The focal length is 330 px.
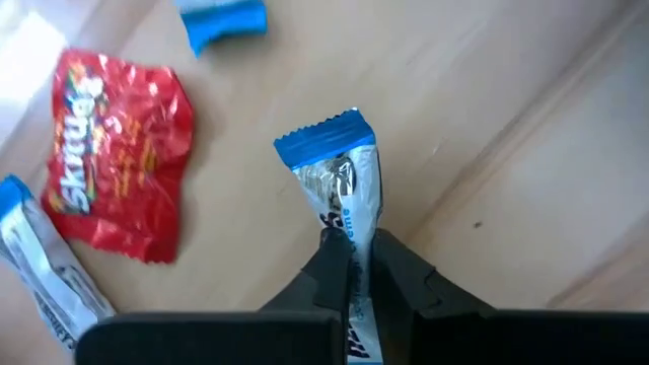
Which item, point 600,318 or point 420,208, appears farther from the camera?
point 420,208

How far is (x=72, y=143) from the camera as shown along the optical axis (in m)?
0.136

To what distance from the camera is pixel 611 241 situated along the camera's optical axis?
11.7cm

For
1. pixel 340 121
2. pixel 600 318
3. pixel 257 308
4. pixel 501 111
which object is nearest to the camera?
pixel 600 318

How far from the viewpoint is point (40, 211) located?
0.143m

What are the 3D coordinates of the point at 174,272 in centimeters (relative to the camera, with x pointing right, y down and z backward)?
(-6.7, 3.8, -14.4)

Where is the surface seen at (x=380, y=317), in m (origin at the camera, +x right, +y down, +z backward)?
(0.013, 0.031, -0.078)

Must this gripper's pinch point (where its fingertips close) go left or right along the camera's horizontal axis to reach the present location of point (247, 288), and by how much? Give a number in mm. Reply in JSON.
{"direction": "left", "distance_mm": 44}

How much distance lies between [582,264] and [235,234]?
5.26 inches

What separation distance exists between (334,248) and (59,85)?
0.142 metres

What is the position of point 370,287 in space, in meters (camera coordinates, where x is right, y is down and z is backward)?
(0.012, 0.027, -0.087)

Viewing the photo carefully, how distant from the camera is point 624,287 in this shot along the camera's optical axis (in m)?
0.118

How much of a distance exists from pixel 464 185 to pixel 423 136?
2.4 centimetres

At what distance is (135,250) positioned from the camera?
0.139 meters

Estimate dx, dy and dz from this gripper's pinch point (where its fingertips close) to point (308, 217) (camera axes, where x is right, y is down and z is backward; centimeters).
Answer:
(-1.8, -0.6, -2.3)

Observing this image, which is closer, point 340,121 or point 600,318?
point 600,318

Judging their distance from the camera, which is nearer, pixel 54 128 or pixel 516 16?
pixel 516 16

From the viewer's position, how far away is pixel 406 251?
0.283 feet

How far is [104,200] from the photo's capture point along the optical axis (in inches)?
5.32

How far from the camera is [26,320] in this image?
157 millimetres

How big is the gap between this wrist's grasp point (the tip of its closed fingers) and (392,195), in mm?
28

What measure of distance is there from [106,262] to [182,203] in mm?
47

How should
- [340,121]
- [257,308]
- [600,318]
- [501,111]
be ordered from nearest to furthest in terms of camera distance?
1. [600,318]
2. [340,121]
3. [501,111]
4. [257,308]

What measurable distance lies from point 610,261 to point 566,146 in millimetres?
45

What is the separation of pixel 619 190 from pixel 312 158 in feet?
0.359

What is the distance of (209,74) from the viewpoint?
13.5 centimetres

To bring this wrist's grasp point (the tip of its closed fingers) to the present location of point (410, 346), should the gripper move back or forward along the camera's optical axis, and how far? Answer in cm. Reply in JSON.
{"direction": "back", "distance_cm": 5.1}
